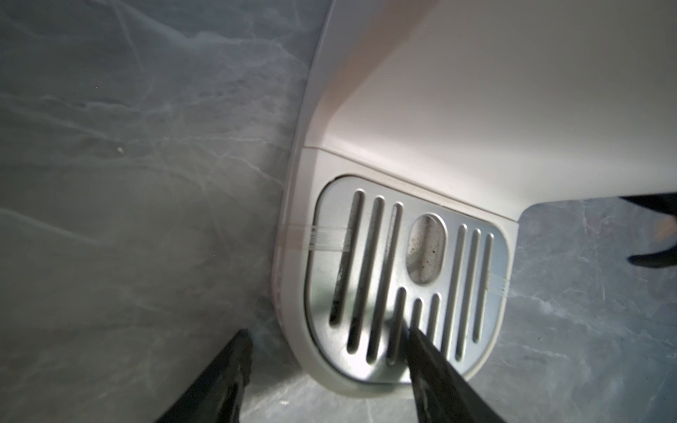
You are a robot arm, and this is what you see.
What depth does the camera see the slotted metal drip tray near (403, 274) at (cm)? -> 9.6
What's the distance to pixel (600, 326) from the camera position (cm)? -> 19.8
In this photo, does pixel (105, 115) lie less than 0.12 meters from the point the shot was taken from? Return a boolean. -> true
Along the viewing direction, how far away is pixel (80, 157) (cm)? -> 8.1
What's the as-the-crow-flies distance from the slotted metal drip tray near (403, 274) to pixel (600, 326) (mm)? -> 231
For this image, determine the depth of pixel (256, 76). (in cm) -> 10.2
